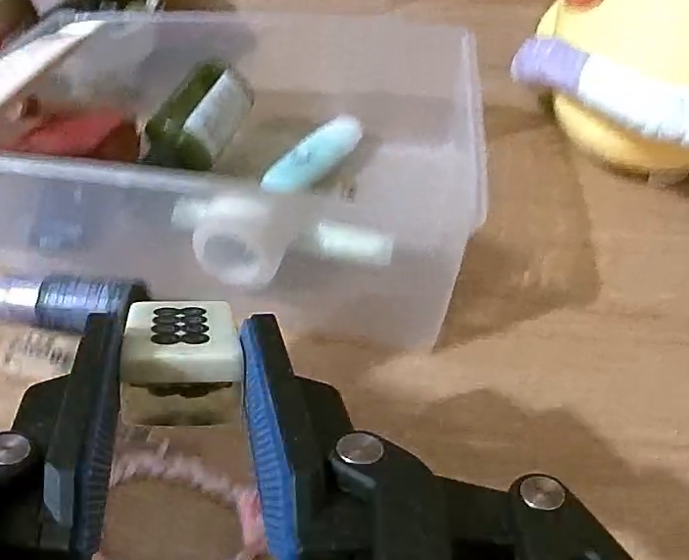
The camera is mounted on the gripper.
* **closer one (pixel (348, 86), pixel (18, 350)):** pixel (18, 350)
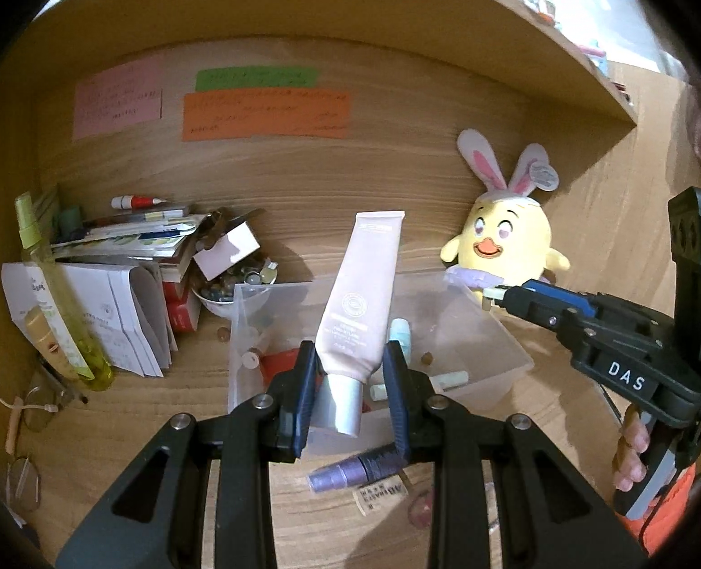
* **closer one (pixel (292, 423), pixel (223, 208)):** pixel (292, 423)
